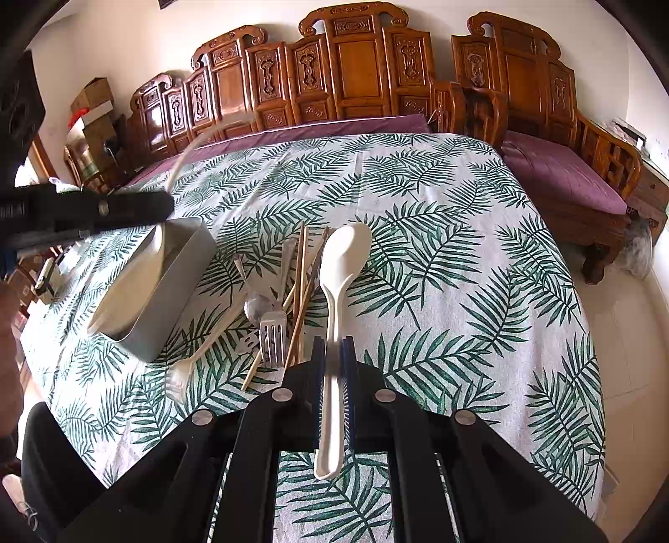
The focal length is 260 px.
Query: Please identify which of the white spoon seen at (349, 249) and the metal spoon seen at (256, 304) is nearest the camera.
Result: white spoon
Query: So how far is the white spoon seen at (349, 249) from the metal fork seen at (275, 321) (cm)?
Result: 12.5
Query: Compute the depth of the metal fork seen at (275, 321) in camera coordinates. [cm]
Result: 23.5
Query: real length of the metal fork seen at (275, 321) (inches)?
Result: 2.1
